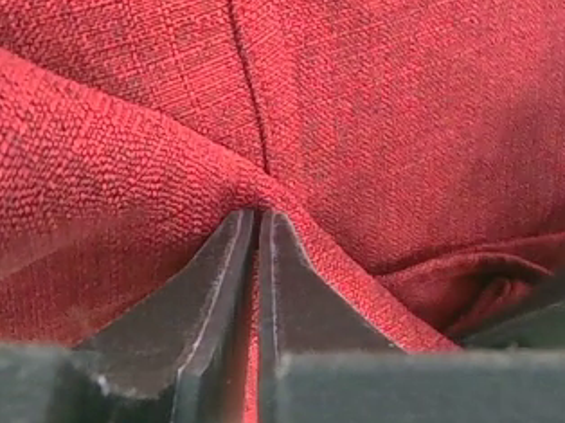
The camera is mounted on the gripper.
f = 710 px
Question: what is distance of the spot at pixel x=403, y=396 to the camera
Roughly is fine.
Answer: 3 cm.

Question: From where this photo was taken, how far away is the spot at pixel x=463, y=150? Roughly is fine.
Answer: 20 cm.

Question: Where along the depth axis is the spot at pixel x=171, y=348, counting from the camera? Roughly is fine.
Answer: 8 cm.

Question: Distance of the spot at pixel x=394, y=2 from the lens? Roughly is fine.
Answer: 16 cm.

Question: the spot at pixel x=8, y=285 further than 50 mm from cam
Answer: Yes.

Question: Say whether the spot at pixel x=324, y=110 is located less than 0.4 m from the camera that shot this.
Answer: Yes.

